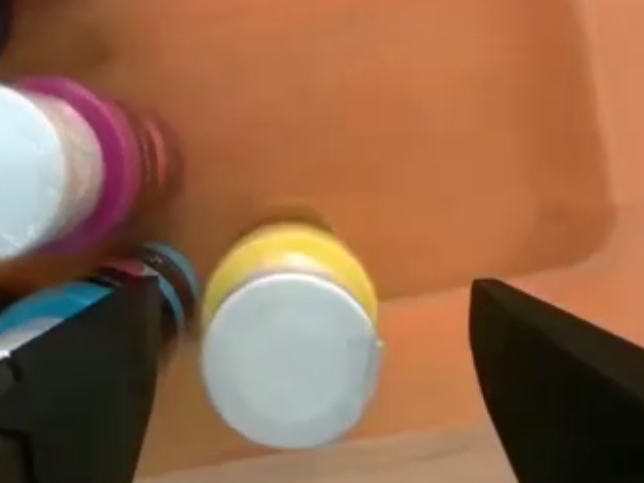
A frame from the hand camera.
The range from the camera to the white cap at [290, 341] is 4 inches.
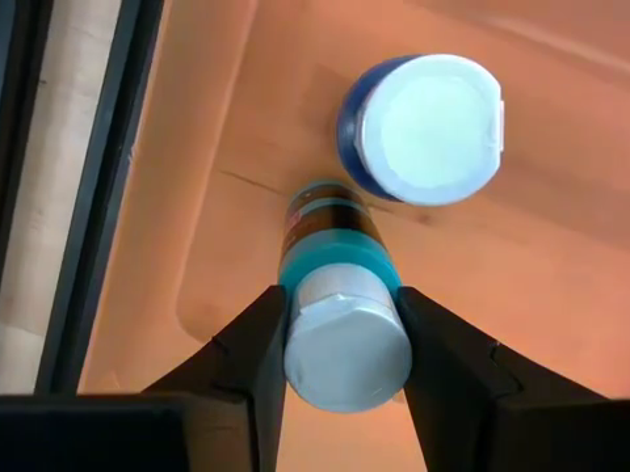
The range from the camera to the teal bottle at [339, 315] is 3 inches.
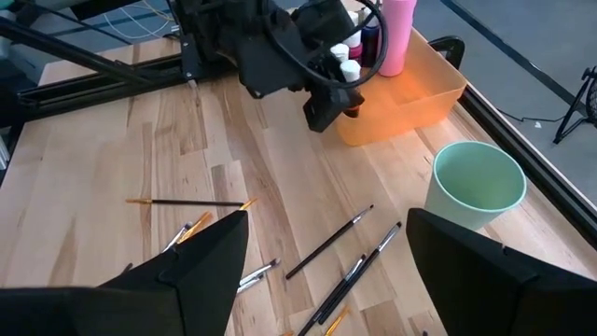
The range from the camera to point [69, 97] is 22 inches.
